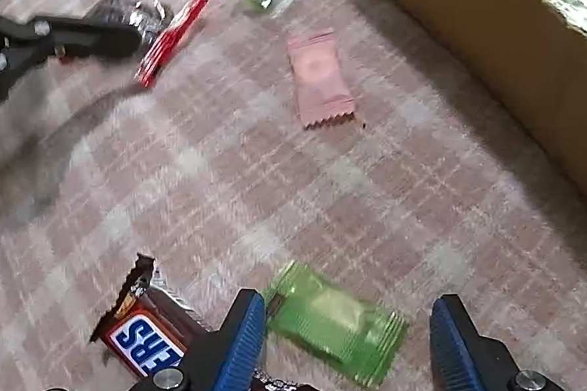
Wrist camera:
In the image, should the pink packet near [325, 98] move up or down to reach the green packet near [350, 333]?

down

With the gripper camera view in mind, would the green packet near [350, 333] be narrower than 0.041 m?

yep

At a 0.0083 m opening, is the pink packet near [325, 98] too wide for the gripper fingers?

yep

